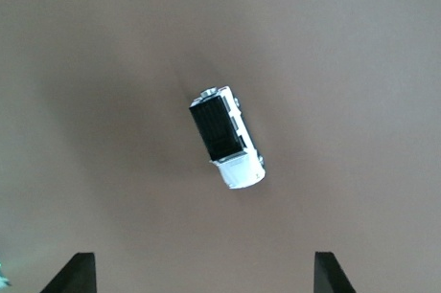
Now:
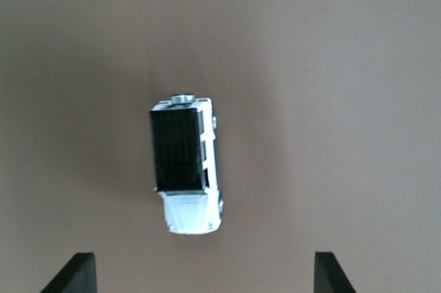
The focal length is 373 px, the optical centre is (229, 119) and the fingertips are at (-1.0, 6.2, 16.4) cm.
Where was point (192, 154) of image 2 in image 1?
[227, 128]
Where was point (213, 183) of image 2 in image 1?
[249, 144]
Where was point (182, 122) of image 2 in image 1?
[213, 107]
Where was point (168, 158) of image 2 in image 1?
[211, 136]
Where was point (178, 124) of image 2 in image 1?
[211, 110]
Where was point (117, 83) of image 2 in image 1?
[159, 97]
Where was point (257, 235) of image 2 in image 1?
[295, 173]
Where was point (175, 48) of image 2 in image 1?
[192, 59]
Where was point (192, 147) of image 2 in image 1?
[226, 123]
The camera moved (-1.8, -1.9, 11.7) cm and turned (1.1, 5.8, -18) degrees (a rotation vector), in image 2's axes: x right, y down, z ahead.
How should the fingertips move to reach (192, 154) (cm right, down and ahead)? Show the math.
Same point in image 1: (227, 128)
Lens distortion: small
Without the rotation = (227, 128) rotated by (-1.1, -5.8, 18) degrees = (186, 128)
Shift in y = 128 - 154 = -26 px
Pixels from centre = 128 - 119 = 9 px
Depth = (focal length * move down - pixels from centre * move ahead) / shift = (373 * (-1.9) - 9 * 11.7) / (-26) = (-708.7 - 105.3) / (-26) = -814 / (-26) = 31.3 cm
Right of the camera = (x - centre x) * depth / focal length = (192 - 229) * 31.3 / 373 = -3.1 cm
Down from the camera = (y - centre y) * depth / focal length = (154 - 119) * 31.3 / 373 = 2.9 cm
Offset = (right, down, depth) - fingertips = (-3.1, 2.9, 31.3) - (-1.0, 6.2, 16.4) = (-2.1, -3.3, 14.9) cm
Would closing now pinch that exact spot? no
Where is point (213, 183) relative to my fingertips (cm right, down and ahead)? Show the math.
Same point in image 1: (249, 144)
Lens distortion: small
Without the rotation = (249, 144) rotated by (-1.1, -5.8, 18) degrees = (202, 150)
Shift in y = 150 - 183 = -33 px
Pixels from centre = 150 - 119 = 31 px
Depth = (focal length * move down - pixels from centre * move ahead) / shift = (373 * (-1.9) - 31 * 11.7) / (-33) = (-708.7 - 362.7) / (-33) = -1071.4 / (-33) = 32.5 cm
Right of the camera = (x - centre x) * depth / focal length = (213 - 229) * 32.5 / 373 = -1.4 cm
Down from the camera = (y - centre y) * depth / focal length = (183 - 119) * 32.5 / 373 = 5.6 cm
Offset = (right, down, depth) - fingertips = (-1.4, 5.6, 32.5) - (-1.0, 6.2, 16.4) = (-0.4, -0.6, 16.1) cm
Would closing now pinch that exact spot? no
